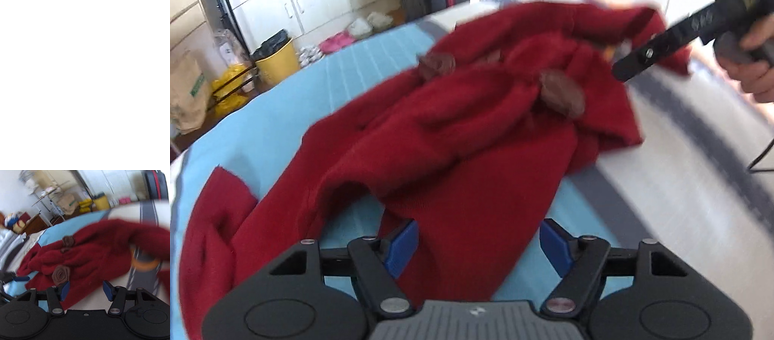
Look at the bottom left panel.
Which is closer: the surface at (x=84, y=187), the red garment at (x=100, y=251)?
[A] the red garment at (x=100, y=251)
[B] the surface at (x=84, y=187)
A
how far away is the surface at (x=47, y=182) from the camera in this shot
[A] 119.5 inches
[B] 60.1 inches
B
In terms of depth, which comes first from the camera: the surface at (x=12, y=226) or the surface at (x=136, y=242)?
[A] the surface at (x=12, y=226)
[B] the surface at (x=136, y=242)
B
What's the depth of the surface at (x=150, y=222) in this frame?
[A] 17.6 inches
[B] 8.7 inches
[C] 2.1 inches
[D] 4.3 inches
B
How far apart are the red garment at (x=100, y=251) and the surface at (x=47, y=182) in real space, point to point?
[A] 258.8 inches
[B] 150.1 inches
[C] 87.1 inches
C
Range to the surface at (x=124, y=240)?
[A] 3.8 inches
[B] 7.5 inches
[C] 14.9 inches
B
